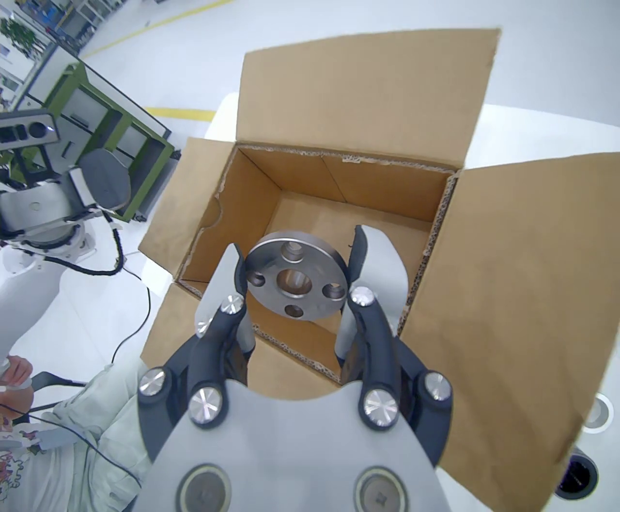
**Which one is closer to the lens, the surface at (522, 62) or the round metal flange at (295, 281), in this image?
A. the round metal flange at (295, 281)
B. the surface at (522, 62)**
A.

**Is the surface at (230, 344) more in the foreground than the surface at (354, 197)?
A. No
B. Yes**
B.

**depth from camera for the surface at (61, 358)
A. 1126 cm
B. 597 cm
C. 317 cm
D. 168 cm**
D.

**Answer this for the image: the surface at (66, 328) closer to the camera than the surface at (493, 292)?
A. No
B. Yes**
A.

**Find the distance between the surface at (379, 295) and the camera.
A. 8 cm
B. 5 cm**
A.

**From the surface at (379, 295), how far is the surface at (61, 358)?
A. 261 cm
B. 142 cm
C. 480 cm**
A.

